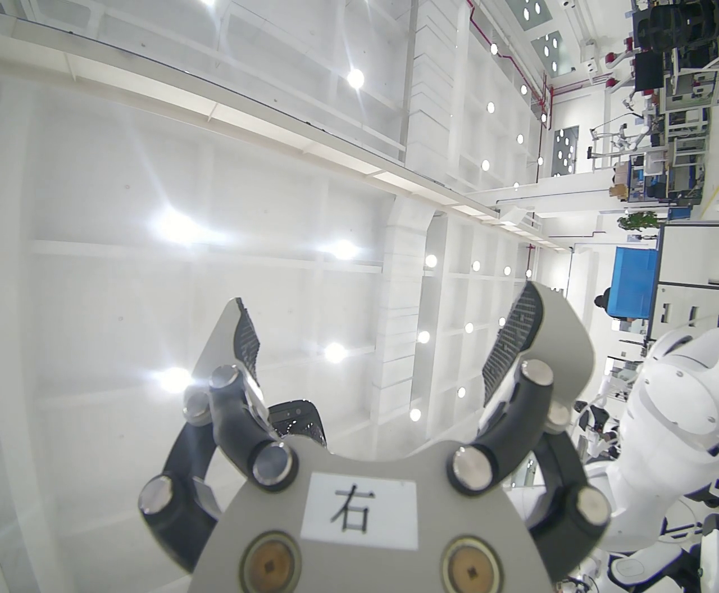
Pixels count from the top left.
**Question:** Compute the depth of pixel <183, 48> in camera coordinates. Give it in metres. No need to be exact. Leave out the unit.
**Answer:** 3.42

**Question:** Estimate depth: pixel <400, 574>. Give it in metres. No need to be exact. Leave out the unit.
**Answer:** 0.10

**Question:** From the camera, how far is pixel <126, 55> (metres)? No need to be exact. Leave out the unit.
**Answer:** 2.31

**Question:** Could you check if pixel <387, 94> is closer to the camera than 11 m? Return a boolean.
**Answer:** true

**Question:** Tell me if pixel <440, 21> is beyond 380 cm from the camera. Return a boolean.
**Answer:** true

